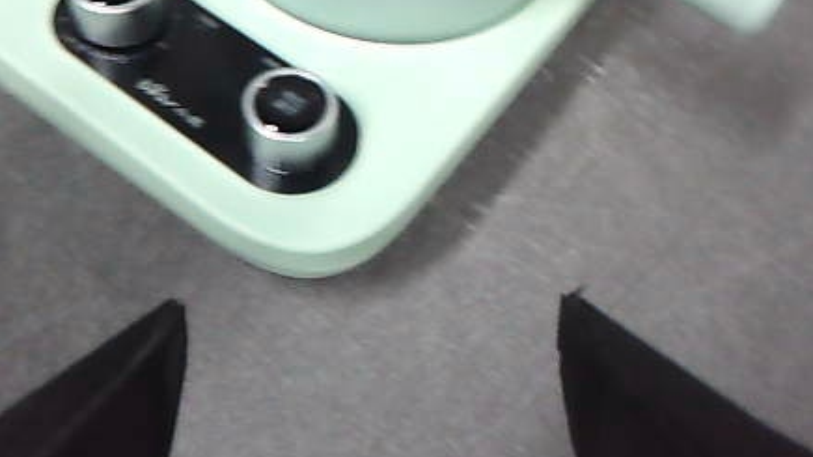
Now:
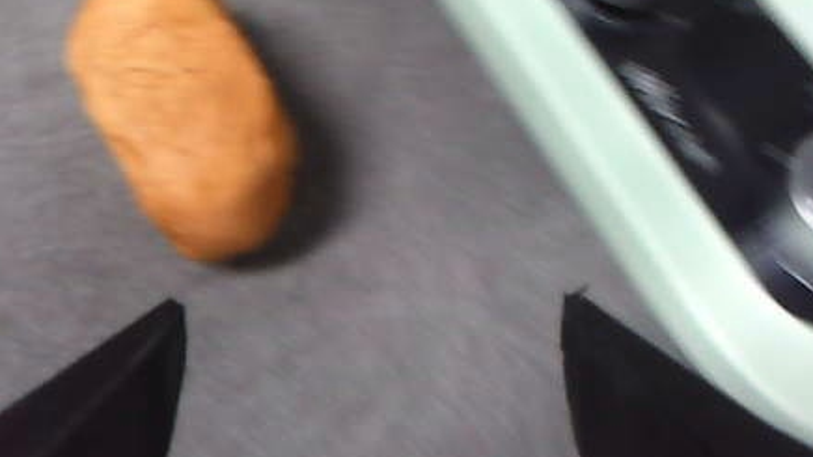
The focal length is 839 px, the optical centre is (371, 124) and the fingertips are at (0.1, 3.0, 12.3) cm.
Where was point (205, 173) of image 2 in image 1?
out of view
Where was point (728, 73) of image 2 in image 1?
[202, 66]
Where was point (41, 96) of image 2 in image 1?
out of view
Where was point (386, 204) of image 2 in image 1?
[6, 253]
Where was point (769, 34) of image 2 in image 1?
[231, 35]
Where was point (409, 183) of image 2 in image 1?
[21, 232]
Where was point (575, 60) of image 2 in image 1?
[99, 91]
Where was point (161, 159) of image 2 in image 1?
out of view
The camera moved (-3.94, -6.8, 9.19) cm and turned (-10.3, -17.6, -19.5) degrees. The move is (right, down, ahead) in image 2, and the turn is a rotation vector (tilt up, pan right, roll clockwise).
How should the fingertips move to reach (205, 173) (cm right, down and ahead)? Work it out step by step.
Match in image 1: out of view, so can't triangulate
Estimated depth: about 22.2 cm
Right of the camera = (x - centre x) * depth / focal length = (205 - 371) * 22.2 / 839 = -4.4 cm
Down from the camera = (y - centre y) * depth / focal length = (173 - 124) * 22.2 / 839 = 1.3 cm
Offset = (right, down, depth) - fingertips = (-4.4, 1.3, 22.2) - (0.1, 3.0, 12.3) = (-4.5, -1.7, 9.9) cm
Would the fingertips close on that exact spot? no
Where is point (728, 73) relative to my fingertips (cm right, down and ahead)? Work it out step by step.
Match in image 1: (202, 66)
Lens distortion: small
Without the rotation = (202, 66) rotated by (10.3, 17.6, 19.5) degrees = (513, -97)
Parallax in x = 513 - 728 = -215 px
Pixels from centre = 513 - 371 = 142 px
Depth = (focal length * move right - pixels from centre * move ahead) / parallax = (839 * (-3.94) - 142 * 9.19) / (-215) = (-3305.66 - 1304.98) / (-215) = -4610.64 / (-215) = 21.4 cm
Right of the camera = (x - centre x) * depth / focal length = (728 - 371) * 21.4 / 839 = 9.1 cm
Down from the camera = (y - centre y) * depth / focal length = (73 - 124) * 21.4 / 839 = -1.3 cm
Offset = (right, down, depth) - fingertips = (9.1, -1.3, 21.4) - (0.1, 3.0, 12.3) = (9.0, -4.3, 9.1) cm
Would the fingertips close on that exact spot? no
